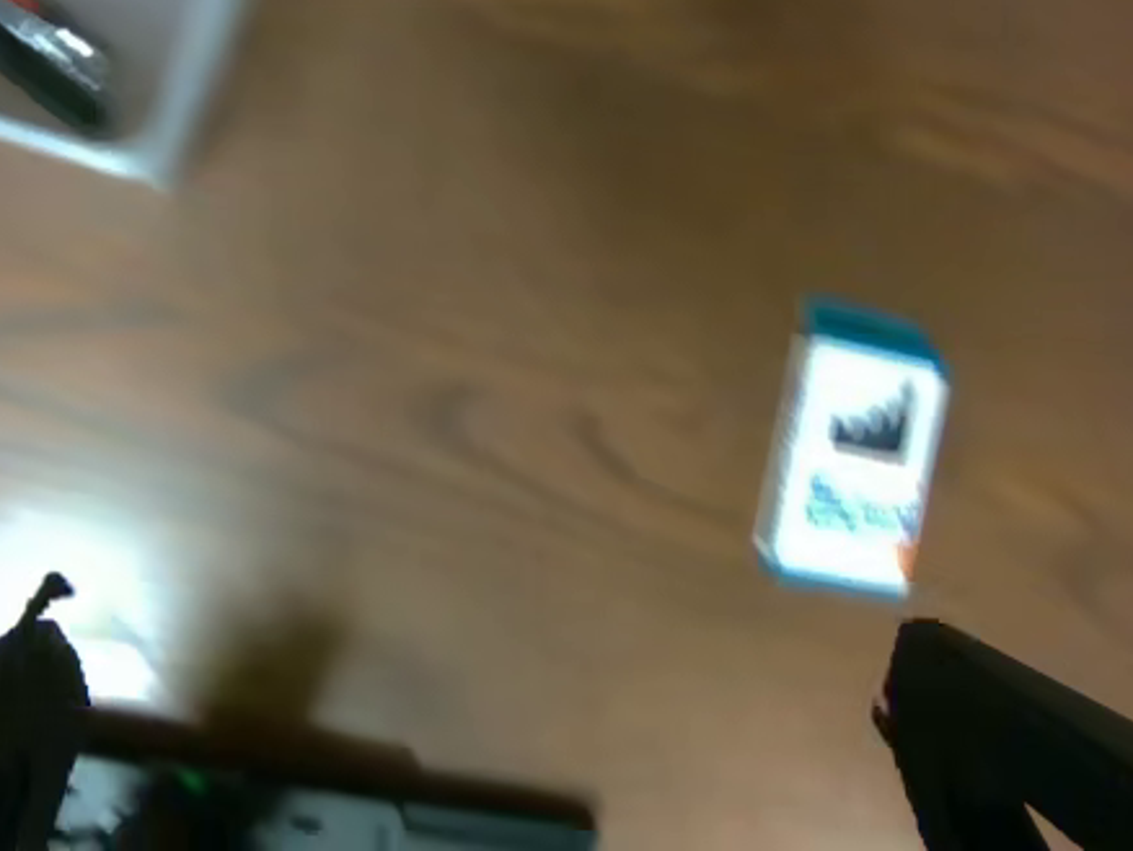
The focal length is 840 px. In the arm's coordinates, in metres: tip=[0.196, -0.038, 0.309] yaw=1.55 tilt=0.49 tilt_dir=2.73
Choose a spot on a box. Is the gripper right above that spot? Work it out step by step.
Box: at (865, 389)
Going straight down, the gripper lands at: (346, 463)
Offset right in the image ≈ 0.268 m
Offset up in the image ≈ 0.040 m
Image right, in the arm's axes = (cos(yaw), sin(yaw)) = (cos(1.55), sin(1.55)) = (0.021, 1.000)
Image up, in the arm's axes = (-sin(yaw), cos(yaw)) = (-1.000, 0.021)
Move = offset right × image right + offset up × image up = 0.268 × (0.021, 1.000) + 0.040 × (-1.000, 0.021) = (-0.034, 0.269) m
Target = tip + move = (0.196, -0.038) + (-0.034, 0.269) = (0.162, 0.231) m
Length of the move = √((-0.034)² + 0.269²) = 0.271 m
Lined up (within 0.02 m)? 0.271 ≥ 0.02, so no
